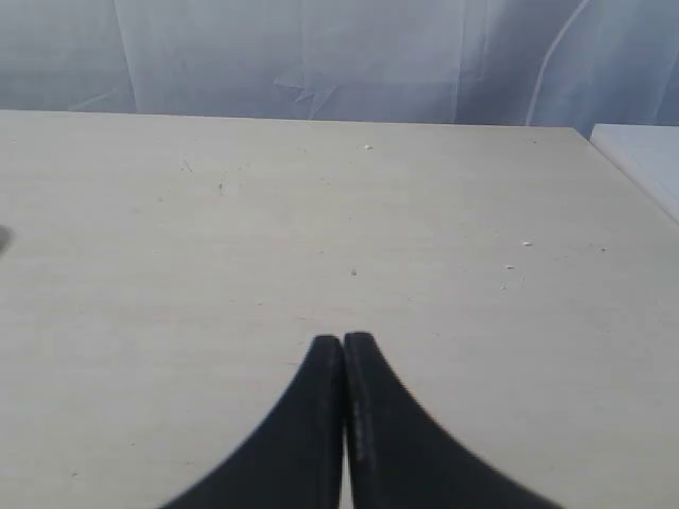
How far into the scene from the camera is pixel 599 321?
373 mm

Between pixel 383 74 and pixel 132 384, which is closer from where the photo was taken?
pixel 132 384

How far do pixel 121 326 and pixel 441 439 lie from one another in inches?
12.63

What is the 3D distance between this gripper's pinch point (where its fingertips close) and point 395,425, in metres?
0.04

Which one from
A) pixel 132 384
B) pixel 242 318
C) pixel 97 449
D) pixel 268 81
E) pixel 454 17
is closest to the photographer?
pixel 97 449

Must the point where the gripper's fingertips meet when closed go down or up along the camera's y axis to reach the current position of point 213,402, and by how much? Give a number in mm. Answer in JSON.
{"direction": "down", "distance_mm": 65}

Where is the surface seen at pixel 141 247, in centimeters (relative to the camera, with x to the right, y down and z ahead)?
(-15.8, 1.1, 42.2)

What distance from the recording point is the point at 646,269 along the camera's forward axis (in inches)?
16.72

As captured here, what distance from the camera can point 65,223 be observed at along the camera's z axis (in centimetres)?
44.5

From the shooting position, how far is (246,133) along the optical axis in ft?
2.00

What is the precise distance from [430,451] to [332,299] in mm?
310

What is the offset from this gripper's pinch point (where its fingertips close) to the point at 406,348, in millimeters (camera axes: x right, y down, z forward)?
(44, 42, 225)

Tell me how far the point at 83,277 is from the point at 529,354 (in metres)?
0.32

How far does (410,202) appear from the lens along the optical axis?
49.8cm

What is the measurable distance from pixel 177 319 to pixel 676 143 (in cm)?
57.0

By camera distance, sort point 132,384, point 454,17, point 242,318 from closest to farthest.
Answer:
point 132,384
point 242,318
point 454,17

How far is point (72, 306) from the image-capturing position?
1.195ft

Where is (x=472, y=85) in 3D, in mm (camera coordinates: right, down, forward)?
(183, -201, 712)

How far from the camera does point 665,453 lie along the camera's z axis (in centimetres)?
28.9

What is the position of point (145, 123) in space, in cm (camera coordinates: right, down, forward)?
(-22.5, -12.9, 61.7)

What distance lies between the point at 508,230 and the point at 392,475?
42.6 cm

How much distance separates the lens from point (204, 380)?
317 mm

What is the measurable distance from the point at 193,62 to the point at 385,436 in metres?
0.72

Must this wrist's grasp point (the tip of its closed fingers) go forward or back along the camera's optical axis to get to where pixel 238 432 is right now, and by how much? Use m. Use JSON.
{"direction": "forward", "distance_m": 0.169}

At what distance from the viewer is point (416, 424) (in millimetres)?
79

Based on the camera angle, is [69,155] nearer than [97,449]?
No

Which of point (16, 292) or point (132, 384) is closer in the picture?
point (132, 384)
